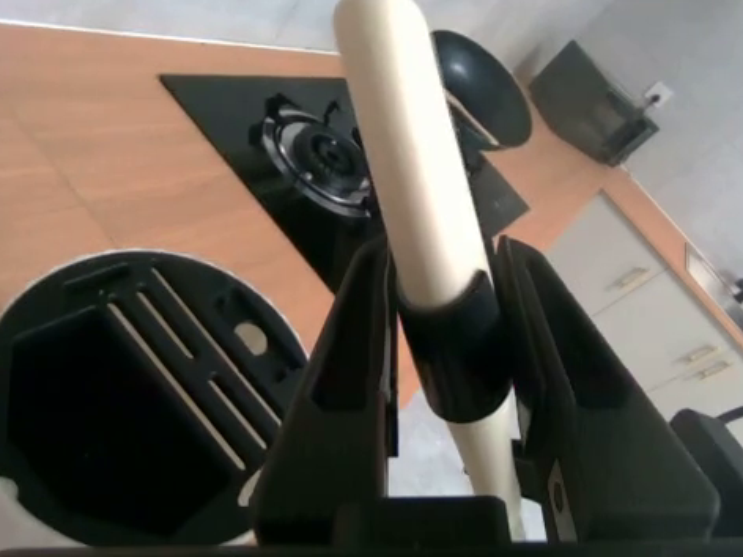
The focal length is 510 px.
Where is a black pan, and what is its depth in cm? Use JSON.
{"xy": [480, 84], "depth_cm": 90.6}
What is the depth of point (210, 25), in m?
0.631
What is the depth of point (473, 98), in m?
0.906
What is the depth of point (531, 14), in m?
1.206
